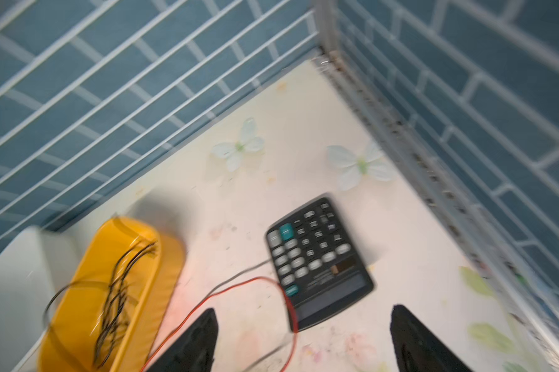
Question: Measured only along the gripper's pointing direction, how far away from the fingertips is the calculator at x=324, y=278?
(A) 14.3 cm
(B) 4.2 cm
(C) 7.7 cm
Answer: (A)

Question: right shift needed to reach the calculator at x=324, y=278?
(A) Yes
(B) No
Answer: (A)

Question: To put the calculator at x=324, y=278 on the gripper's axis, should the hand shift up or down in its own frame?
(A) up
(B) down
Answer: (B)

